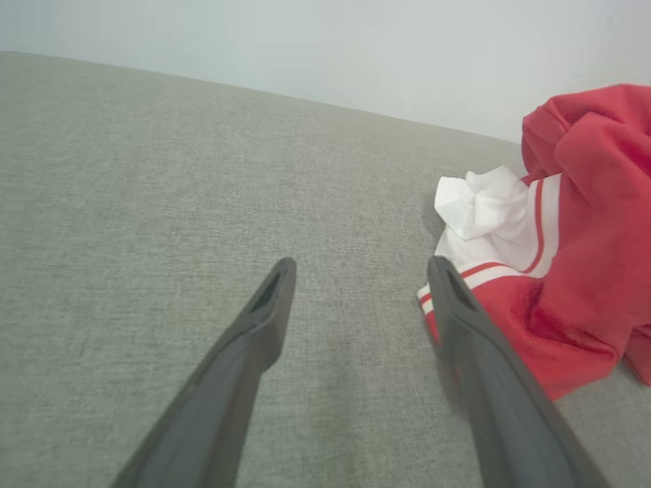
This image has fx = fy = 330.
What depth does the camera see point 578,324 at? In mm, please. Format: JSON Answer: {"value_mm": 147}
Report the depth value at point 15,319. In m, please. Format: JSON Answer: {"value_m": 0.144}
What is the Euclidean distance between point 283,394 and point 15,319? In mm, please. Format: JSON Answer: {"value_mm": 117}
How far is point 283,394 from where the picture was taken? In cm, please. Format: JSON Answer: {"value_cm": 14.4}
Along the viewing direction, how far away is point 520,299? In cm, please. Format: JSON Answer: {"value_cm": 16.7}
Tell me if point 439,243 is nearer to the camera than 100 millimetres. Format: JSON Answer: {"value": false}
